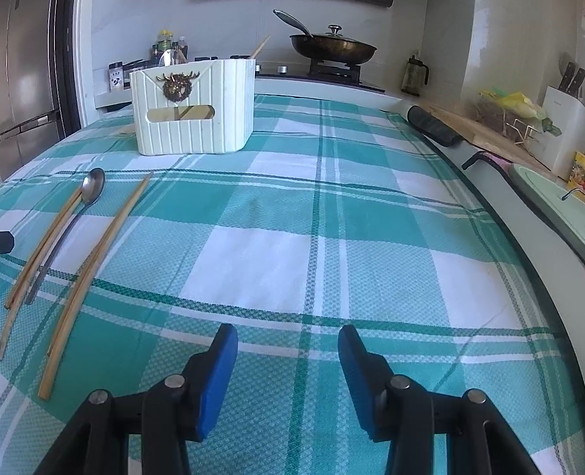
Relative to the camera, the spot at (346, 67) sits at a depth of 82.9 cm.
The spot at (110, 263) is at a depth of 16.3 cm.
From where the picture was taken, the spot at (165, 323) is about 13.4 cm away.
